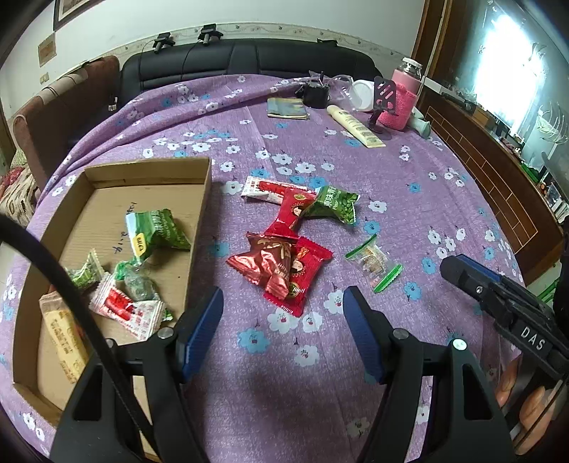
Operator: Looking at this photo, what's the depth of point [230, 288]? Tell me briefly.
Robot: Approximately 18.0 cm.
Operator: Depth of point [451, 294] from the viewer? Answer in a sentence.
Robot: The depth is 19.3 cm.
Operator: From where the camera stands, is point [362, 186] or point [338, 144] closer? Answer in a sentence.
Robot: The nearer one is point [362, 186].
Operator: Can you tell me which is farther away, point [377, 336] or point [265, 281]? Answer in a sentence.
Robot: Point [265, 281] is farther.
Operator: Please estimate how far point [230, 288] lies from point [265, 281]. Tell me briefly.
Robot: Around 3.9 cm.
Operator: Find the depth of point [331, 156]. Tell me briefly.
Robot: Around 31.4 cm.
Operator: Give me the direct distance from point [338, 144] to point [331, 156]. Answer in a sentence.
Robot: The distance is about 4.6 cm.
